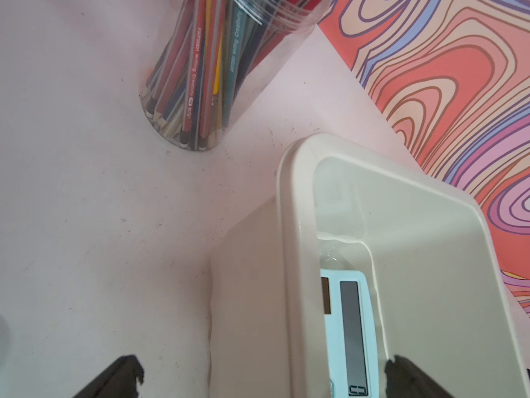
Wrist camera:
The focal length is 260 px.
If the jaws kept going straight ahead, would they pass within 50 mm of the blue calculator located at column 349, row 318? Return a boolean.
False
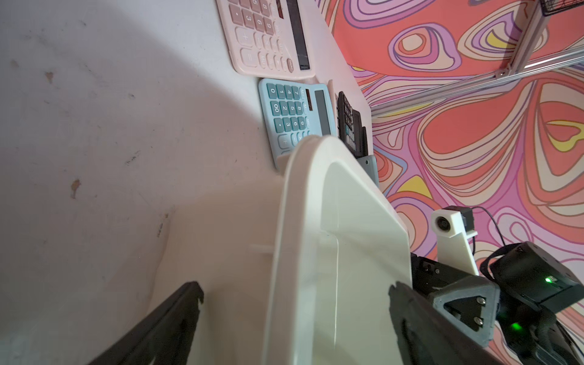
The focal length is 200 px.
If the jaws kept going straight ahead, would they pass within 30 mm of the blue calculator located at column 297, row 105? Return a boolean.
False
